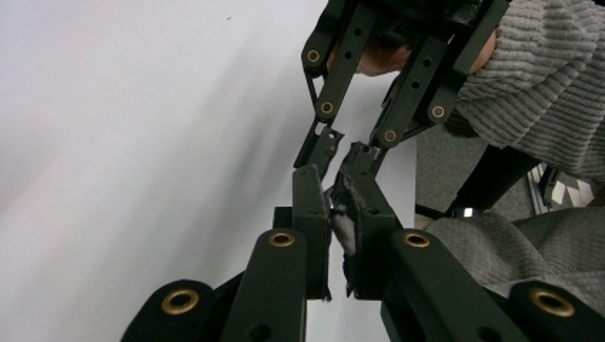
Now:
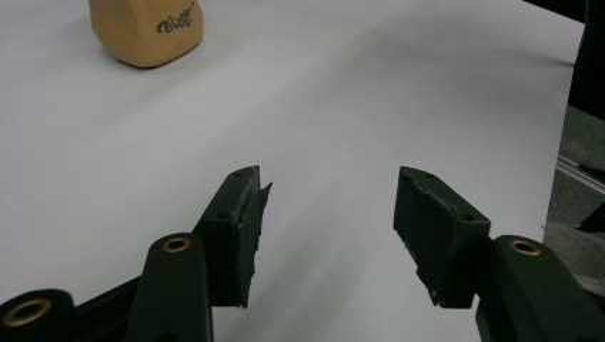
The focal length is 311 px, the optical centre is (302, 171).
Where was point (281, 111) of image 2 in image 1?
[115, 255]
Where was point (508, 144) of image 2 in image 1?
hidden
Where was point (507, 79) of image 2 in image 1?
[361, 110]
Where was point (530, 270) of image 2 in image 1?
on the gripper
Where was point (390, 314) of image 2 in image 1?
out of view
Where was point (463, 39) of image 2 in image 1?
hidden
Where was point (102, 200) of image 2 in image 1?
out of view
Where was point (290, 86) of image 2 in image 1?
[120, 209]
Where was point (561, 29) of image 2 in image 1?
hidden
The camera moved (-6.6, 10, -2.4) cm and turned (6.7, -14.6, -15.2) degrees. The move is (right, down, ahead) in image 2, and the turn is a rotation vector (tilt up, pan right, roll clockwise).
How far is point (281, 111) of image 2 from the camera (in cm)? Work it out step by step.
Match in image 1: (115, 255)
Lens distortion: small
Corrected for the turn = (115, 255) rotated by (-6.7, 14.6, 15.2) degrees = (188, 245)
Disparity in y = 245 - 111 = 134 px
Pixels from centre = 245 - 171 = 74 px
Depth = (focal length * move down - pixels from centre * move ahead) / disparity = (311 * 10 - 74 * (-2.4)) / 134 = (3110 - (-177.6)) / 134 = 3287.6 / 134 = 24.5 cm
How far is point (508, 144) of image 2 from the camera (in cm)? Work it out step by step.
Match in image 1: hidden, so can't triangulate
Estimated depth ~ 26.5 cm
